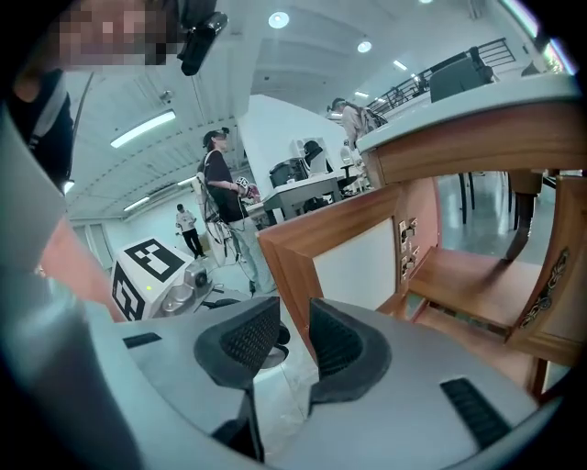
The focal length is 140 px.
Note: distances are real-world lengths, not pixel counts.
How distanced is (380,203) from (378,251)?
0.086 meters

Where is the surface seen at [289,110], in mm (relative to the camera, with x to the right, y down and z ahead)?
(-148, -3525, 3425)

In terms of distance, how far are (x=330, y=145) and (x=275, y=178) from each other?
264.2 cm

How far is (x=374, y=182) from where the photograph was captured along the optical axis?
281 millimetres

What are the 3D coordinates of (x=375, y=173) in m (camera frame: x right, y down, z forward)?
(0.176, -0.118, 0.265)

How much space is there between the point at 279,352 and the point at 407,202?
0.362 m

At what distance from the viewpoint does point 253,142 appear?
2.560 m

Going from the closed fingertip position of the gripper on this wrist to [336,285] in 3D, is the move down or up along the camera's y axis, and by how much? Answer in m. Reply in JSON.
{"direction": "down", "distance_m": 0.036}

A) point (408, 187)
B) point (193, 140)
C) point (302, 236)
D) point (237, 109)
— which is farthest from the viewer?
point (193, 140)

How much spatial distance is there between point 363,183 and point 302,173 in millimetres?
3100

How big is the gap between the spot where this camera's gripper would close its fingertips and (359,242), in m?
0.156

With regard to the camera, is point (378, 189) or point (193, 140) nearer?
point (378, 189)

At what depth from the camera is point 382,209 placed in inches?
8.71

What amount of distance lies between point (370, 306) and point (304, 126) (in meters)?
4.632

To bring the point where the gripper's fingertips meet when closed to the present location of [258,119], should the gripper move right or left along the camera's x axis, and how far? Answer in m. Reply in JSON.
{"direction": "left", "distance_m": 0.919}

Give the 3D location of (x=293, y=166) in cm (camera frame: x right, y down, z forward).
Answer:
(-2.1, -104.0, 222.6)

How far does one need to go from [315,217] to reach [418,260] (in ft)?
1.211

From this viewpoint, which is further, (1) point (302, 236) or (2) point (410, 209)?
(2) point (410, 209)

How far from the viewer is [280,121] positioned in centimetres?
329.6

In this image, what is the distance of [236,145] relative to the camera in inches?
144.58

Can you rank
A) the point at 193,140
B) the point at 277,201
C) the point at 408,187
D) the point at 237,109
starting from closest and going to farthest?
1. the point at 408,187
2. the point at 277,201
3. the point at 237,109
4. the point at 193,140

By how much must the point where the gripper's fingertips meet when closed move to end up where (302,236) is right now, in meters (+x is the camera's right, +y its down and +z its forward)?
(0.017, -0.043, 0.067)

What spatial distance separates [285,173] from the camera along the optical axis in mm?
2248

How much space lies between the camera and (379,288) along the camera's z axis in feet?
0.787

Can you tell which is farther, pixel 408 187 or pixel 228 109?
pixel 228 109

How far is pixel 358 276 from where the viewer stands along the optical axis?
0.706 feet

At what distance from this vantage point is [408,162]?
0.619ft
